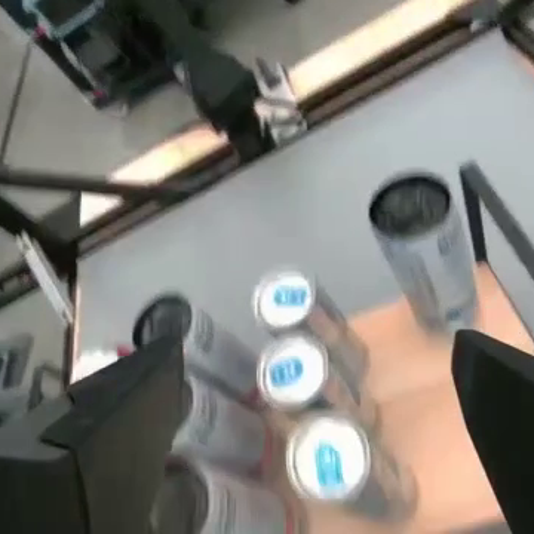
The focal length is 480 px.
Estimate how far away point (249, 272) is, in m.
0.611
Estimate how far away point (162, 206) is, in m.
0.754
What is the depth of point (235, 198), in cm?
69.8
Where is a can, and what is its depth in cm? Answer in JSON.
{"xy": [413, 212], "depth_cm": 31.6}
